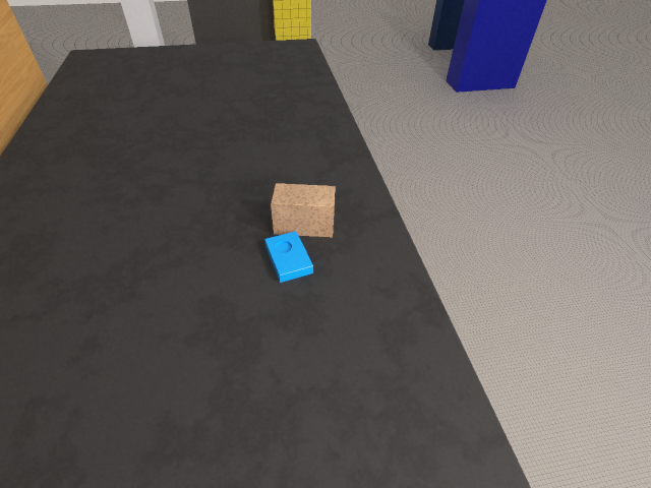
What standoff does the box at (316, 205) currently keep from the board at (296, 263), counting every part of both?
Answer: 4 millimetres
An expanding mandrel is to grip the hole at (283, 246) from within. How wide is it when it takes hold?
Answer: 21 millimetres
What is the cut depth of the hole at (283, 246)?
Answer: 4 millimetres
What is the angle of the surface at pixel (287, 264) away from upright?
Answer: 90°
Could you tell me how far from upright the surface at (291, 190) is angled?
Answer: 90°
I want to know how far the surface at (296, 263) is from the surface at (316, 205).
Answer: 74 millimetres
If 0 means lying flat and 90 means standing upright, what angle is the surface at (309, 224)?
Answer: 90°
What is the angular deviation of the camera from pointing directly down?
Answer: 44°
